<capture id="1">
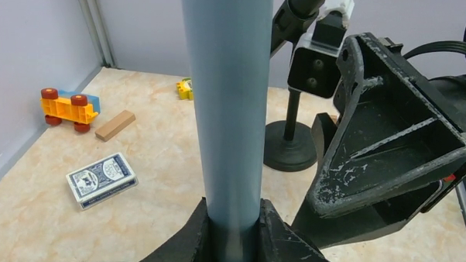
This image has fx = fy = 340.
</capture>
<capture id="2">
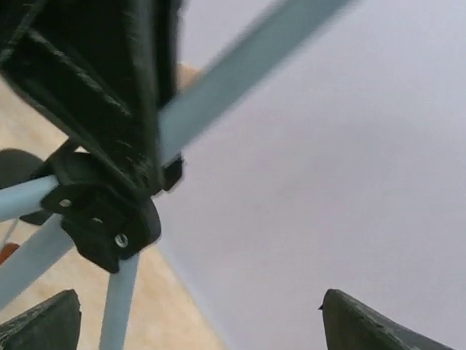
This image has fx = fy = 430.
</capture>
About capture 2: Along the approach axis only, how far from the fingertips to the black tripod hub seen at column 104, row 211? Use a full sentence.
Along the tool axis, the black tripod hub seen at column 104, row 211 sits beyond the tool tip by 52 mm.
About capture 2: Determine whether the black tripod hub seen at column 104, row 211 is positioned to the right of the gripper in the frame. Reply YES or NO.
NO
